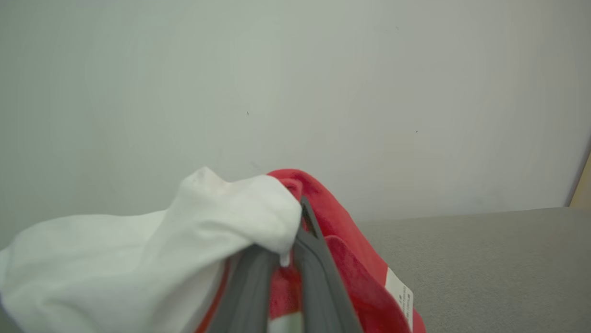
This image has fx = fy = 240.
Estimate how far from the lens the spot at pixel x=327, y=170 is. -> Looks like 764 millimetres.
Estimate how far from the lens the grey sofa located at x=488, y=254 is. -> Looks like 403 millimetres.
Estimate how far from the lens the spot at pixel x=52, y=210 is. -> Looks like 655 millimetres.
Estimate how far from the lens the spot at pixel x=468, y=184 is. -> Looks like 856 millimetres.
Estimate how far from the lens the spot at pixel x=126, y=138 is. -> Looks like 648 millimetres.
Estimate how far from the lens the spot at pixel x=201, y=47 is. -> Looks like 629 millimetres.
